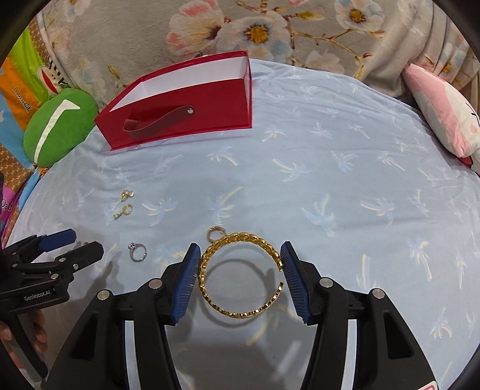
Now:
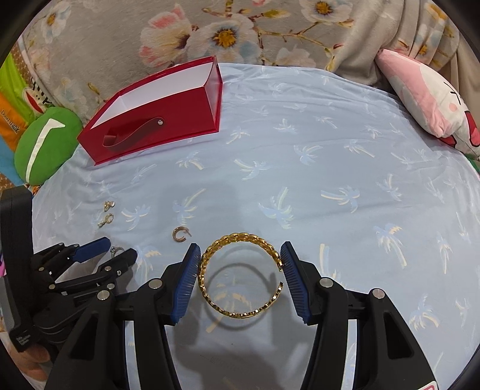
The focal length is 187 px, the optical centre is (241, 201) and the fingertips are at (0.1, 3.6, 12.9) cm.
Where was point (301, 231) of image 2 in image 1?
[344, 239]
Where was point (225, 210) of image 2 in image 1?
[266, 212]
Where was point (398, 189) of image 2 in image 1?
[425, 205]
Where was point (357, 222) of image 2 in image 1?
[393, 234]
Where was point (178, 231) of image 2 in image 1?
[213, 232]
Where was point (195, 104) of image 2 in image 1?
[228, 96]
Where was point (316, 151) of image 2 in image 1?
[353, 159]
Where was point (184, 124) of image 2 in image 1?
[215, 116]
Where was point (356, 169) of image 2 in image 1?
[390, 181]
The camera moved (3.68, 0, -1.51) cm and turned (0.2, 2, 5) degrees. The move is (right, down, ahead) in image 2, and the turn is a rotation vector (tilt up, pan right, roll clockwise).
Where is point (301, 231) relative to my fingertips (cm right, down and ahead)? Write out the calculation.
In image 1: (344, 239)
Lens distortion: too large to triangulate
Depth ≈ 17.3 cm
Right of the camera ≈ 5.9 cm
Down from the camera ≈ 2.9 cm
From the fingertips = (right, down, depth) - fingertips = (5.9, 2.9, 17.3) - (0.1, 3.6, 12.9) = (5.8, -0.7, 4.4) cm
Between the fingers? no
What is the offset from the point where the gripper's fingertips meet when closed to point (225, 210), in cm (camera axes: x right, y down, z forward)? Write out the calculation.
In image 1: (266, 212)
Lens distortion: small
Corrected for the turn = (266, 212) rotated by (-0.2, -2, -5) degrees = (260, 211)
Parallax in x = 260 - 225 = 35 px
Pixels from centre = 260 - 241 = 19 px
Depth = (focal length * move right - pixels from centre * move ahead) / parallax = (187 * 3.68 - 19 * (-1.51)) / 35 = (688.16 - (-28.69)) / 35 = 716.85 / 35 = 20.5 cm
Right of the camera = (x - centre x) * depth / focal length = (225 - 241) * 20.5 / 187 = -1.8 cm
Down from the camera = (y - centre y) * depth / focal length = (210 - 201) * 20.5 / 187 = 1.0 cm
From the fingertips = (right, down, depth) - fingertips = (-1.8, 1.0, 20.5) - (0.1, 3.6, 12.9) = (-1.9, -2.6, 7.6) cm
Between the fingers? no
